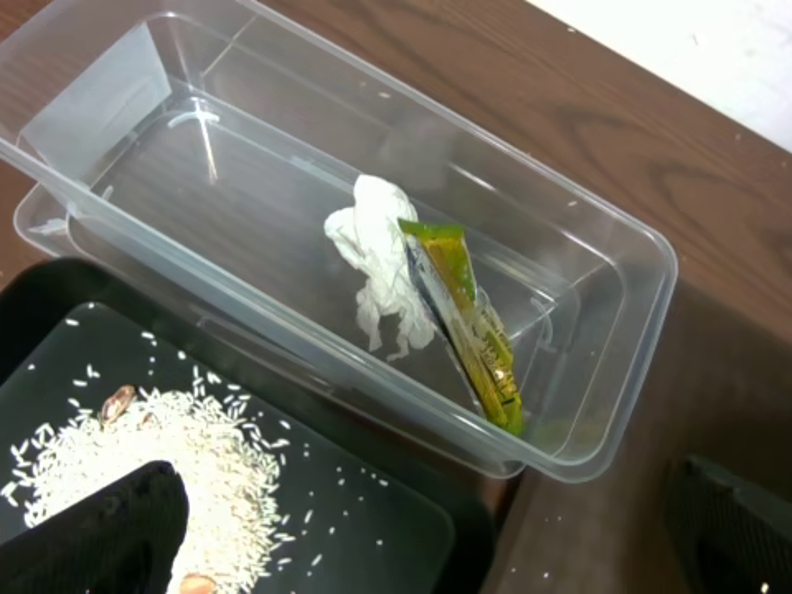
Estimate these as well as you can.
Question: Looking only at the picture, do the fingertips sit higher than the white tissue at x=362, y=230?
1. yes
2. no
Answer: 2

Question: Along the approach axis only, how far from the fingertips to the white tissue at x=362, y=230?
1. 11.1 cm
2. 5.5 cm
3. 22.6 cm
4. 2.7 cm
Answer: 3

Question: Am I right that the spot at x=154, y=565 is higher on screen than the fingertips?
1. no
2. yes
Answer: 1

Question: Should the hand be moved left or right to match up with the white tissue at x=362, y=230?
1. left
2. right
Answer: 1

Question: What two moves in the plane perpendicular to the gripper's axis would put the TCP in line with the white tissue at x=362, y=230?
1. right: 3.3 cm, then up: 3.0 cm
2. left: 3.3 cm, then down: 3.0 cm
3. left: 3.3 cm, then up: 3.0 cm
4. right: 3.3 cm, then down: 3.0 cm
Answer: 2

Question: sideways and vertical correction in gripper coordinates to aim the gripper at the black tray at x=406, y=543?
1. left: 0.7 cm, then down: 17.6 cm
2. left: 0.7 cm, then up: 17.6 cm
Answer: 1

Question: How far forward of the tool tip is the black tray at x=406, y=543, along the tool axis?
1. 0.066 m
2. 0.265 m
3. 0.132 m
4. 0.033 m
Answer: 3

